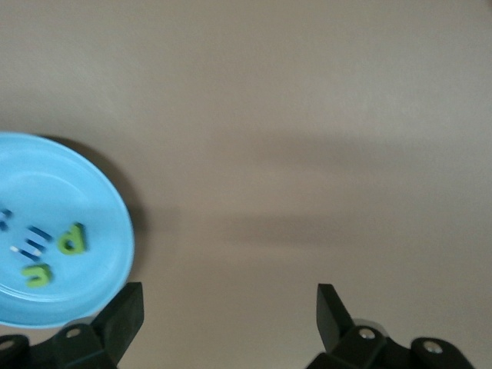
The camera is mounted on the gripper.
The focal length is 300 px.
1. How far must I push the gripper forward so the fingertips line up with the small green letter at 71,242?
About 0.143 m along the axis.
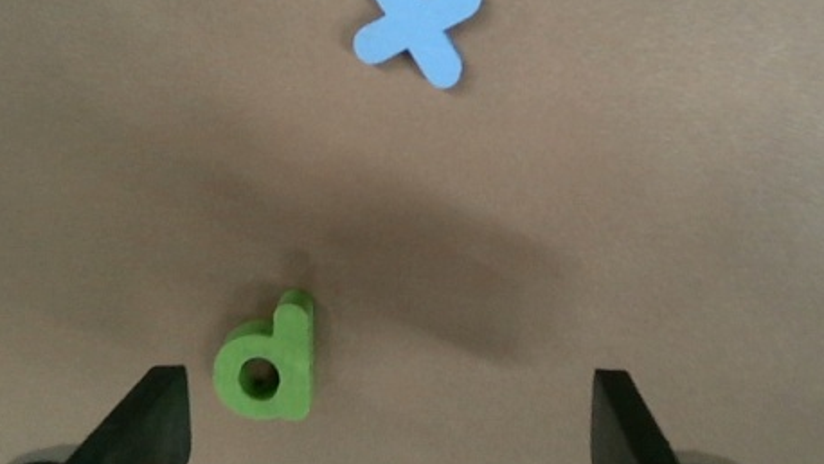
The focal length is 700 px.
2. How far must I push the gripper forward so the fingertips line up with the small green letter at 261,371?
About 0.015 m along the axis.
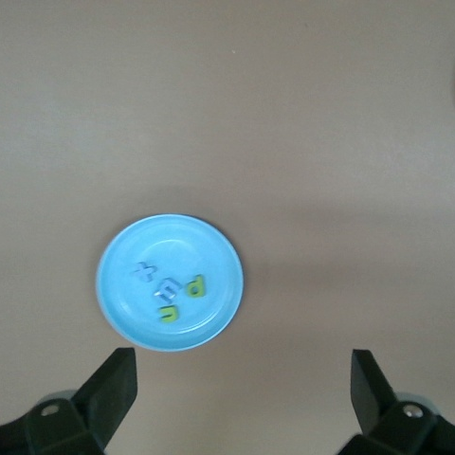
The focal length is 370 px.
3. How far must I push the gripper forward so the fingertips line up with the blue plate at 170,272?
About 0.370 m along the axis.
